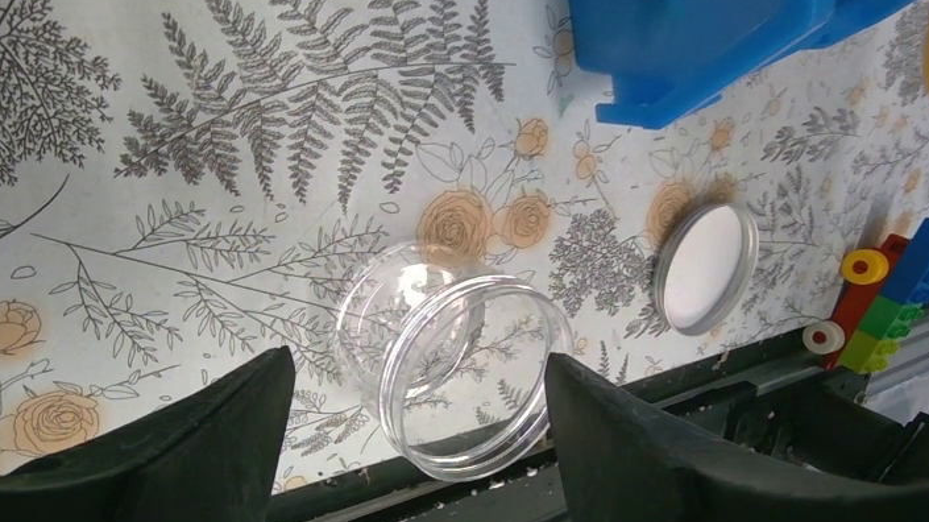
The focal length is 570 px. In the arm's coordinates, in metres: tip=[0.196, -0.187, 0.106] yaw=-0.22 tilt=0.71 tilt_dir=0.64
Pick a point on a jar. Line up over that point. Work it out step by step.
Jar: at (456, 368)
Going straight down, the gripper lands at: (300, 266)
Error right in the image ≈ 0.076 m
Error up in the image ≈ -0.066 m
Image right, in the arm's axes = (cos(yaw), sin(yaw)) = (cos(-0.22), sin(-0.22)) = (0.976, -0.218)
Image up, in the arm's axes = (-sin(yaw), cos(yaw)) = (0.218, 0.976)
Move = error right · image right + error up · image up = 0.076 · (0.976, -0.218) + (-0.066) · (0.218, 0.976) = (0.060, -0.081) m
Target = tip + move = (0.196, -0.187) + (0.060, -0.081) = (0.256, -0.268) m
Length of the move = √(0.060² + (-0.081)²) = 0.101 m
Lined up before the move (within 0.02 m)? 0.101 ≥ 0.02, so no
